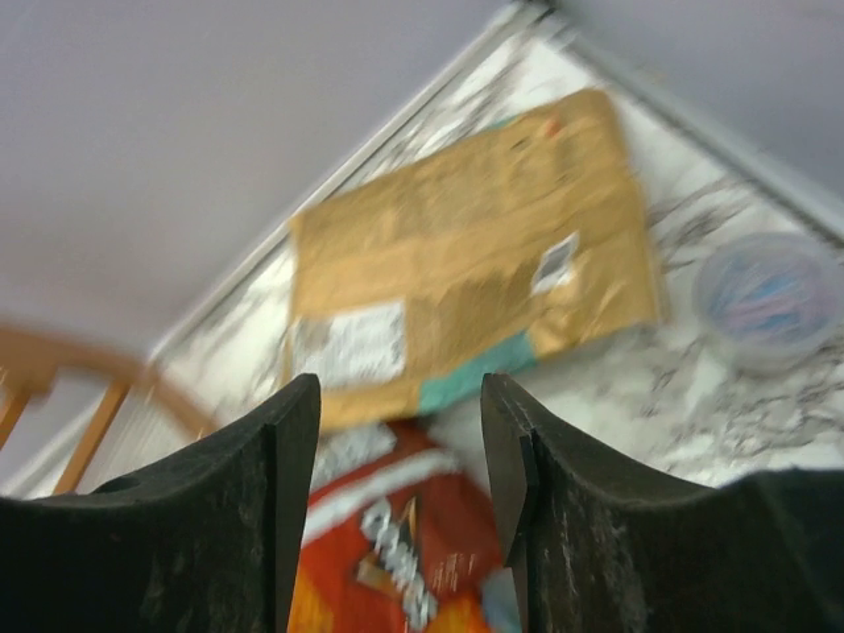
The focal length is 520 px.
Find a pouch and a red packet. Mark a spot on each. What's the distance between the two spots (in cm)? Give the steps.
Pouch: pixel (460, 277), depth ≈ 34.8 cm
Red packet: pixel (396, 553), depth ≈ 23.5 cm
Difference in the image plane ≈ 13.9 cm
Depth difference = 34.8 − 23.5 = 11.3 cm
Total distance = √(difference in the image plane² + depth difference²) = √(13.9² + 11.3²) = 17.9 cm
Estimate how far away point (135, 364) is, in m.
0.493
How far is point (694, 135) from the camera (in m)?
0.331
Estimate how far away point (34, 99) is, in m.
0.342
